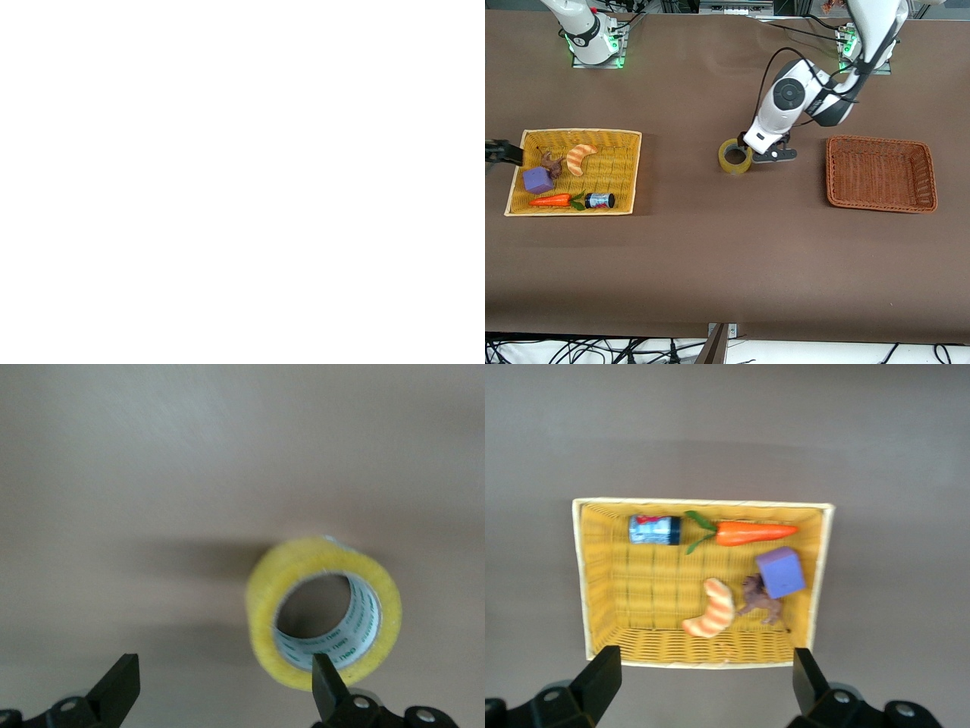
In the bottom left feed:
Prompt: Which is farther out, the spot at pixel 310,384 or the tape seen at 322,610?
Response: the tape seen at 322,610

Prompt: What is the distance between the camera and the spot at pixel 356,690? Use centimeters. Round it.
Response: about 26 cm

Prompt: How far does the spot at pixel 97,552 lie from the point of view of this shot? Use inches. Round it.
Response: about 9 in

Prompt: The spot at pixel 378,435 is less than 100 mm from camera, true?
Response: no

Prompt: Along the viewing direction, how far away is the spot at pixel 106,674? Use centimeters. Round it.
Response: about 13 cm

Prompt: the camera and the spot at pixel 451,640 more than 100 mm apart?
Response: yes

